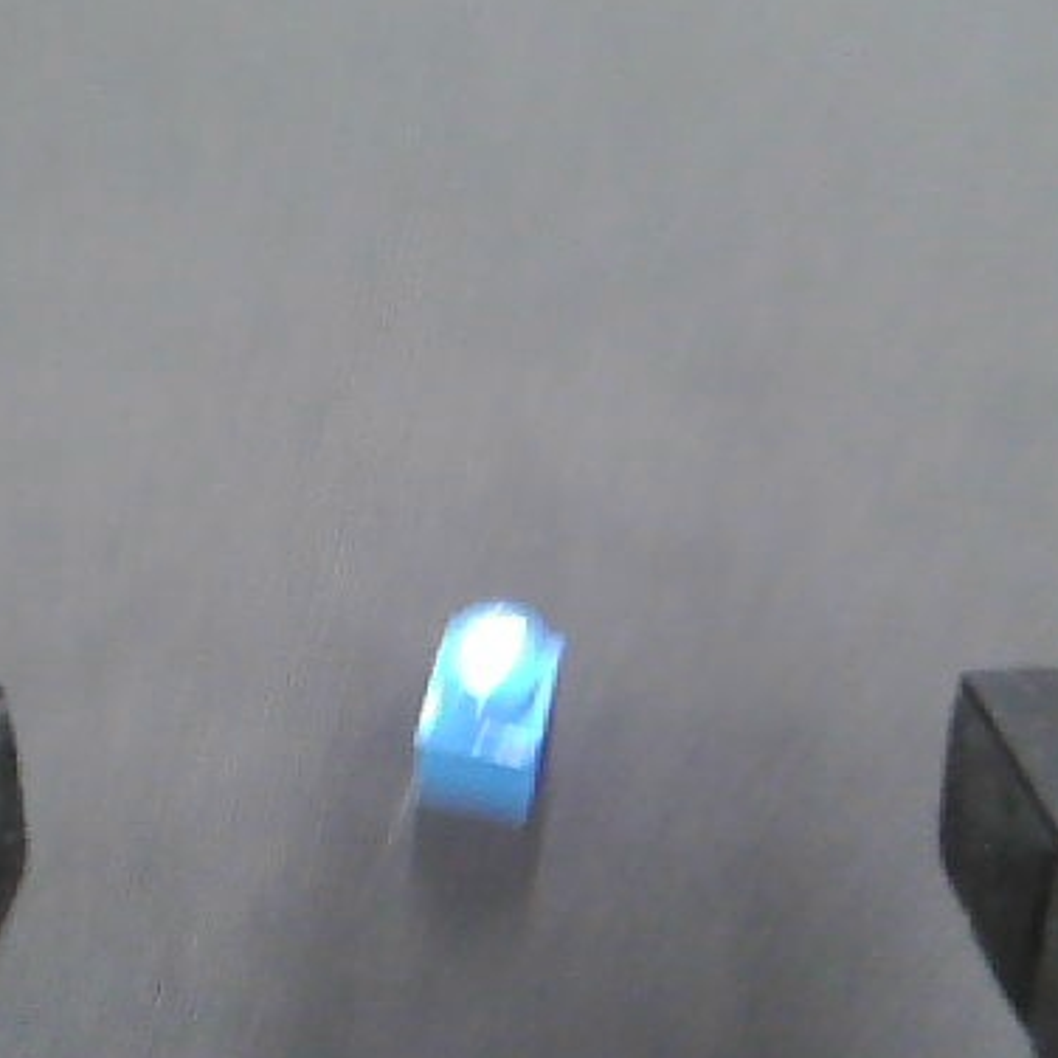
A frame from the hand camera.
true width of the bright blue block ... 0.033 m.
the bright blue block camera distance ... 0.357 m.
